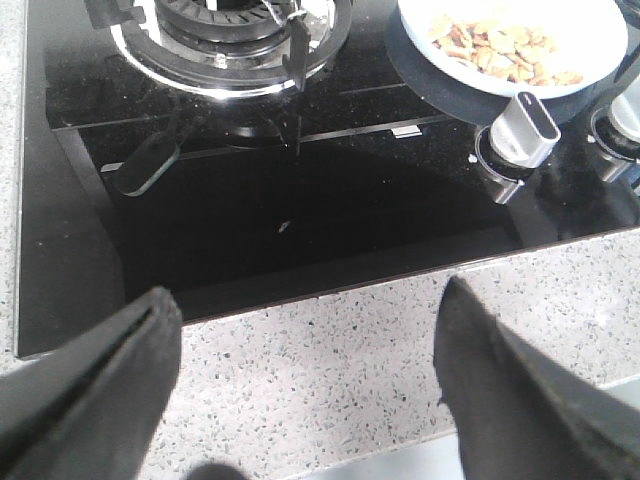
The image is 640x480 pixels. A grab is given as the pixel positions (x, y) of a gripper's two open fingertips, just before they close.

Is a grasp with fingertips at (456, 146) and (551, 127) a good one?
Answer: Yes

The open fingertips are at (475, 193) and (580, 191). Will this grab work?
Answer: No

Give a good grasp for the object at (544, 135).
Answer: [[487, 111], [539, 185]]

